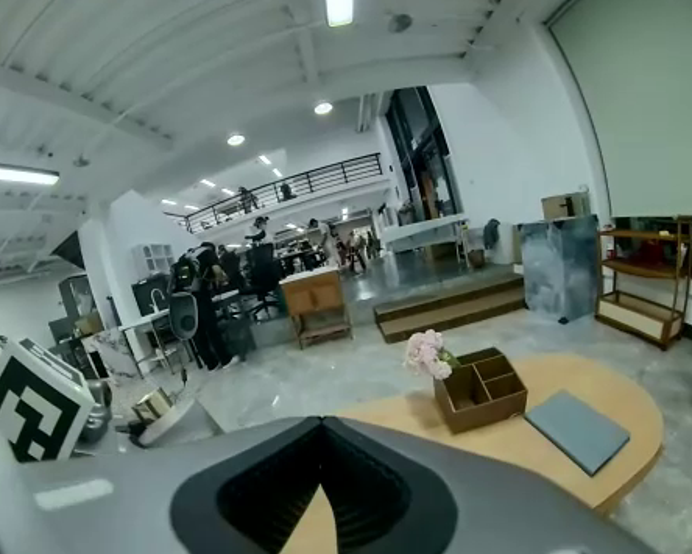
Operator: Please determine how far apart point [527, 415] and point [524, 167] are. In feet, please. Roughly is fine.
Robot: 8ft
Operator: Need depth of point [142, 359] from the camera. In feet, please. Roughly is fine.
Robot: 8ft
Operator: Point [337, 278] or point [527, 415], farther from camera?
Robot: point [337, 278]
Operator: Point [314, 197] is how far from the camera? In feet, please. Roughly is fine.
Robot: 18ft
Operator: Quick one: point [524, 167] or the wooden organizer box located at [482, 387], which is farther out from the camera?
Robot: point [524, 167]
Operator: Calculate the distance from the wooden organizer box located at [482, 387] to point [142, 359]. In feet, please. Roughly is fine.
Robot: 12ft
